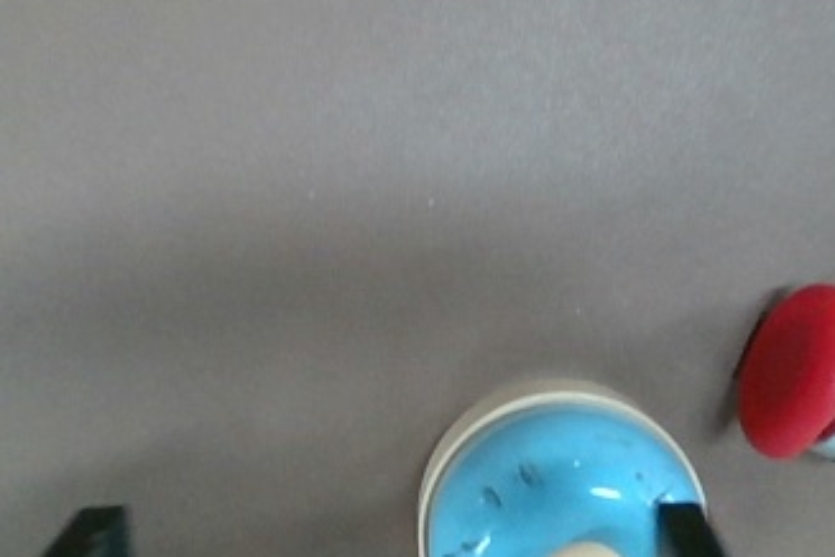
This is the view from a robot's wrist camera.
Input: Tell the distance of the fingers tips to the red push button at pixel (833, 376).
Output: Approximately 9.1 cm.
